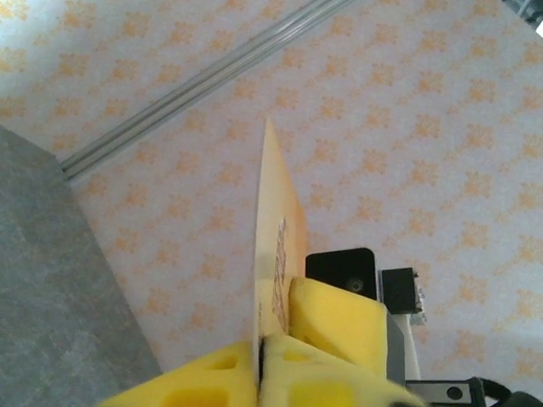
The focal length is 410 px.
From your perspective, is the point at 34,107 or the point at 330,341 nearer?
the point at 330,341

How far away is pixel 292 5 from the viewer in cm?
84.8

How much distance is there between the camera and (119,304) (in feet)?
2.281

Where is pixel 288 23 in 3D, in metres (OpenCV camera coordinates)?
(0.035, -0.376, 0.859)

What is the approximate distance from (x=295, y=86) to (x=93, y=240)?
502mm

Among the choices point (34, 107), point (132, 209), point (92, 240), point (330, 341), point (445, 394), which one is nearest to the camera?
point (330, 341)

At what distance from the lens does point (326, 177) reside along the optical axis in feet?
2.608

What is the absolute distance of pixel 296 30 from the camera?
0.868 metres

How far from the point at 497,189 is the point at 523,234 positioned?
8.9 cm

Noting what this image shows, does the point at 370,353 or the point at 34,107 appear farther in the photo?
the point at 34,107

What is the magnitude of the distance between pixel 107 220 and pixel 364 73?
0.605 meters

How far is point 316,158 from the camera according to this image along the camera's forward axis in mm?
808

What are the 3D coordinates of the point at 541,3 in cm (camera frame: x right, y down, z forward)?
(151.5, -112.2, 233.2)

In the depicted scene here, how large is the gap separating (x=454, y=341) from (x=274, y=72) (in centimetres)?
61.5

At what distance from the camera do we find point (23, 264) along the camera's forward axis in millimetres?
512

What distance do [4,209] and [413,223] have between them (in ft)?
2.140

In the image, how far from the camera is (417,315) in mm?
225

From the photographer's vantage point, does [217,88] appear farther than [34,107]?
Yes

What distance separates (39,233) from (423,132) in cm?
68.5

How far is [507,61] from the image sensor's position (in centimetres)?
80.0

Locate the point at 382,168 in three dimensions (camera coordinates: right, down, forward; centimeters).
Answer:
(21.0, -6.5, 78.4)

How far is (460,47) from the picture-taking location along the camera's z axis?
2.696 feet

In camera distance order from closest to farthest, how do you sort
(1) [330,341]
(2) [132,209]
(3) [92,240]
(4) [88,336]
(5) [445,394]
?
(1) [330,341] → (5) [445,394] → (4) [88,336] → (3) [92,240] → (2) [132,209]
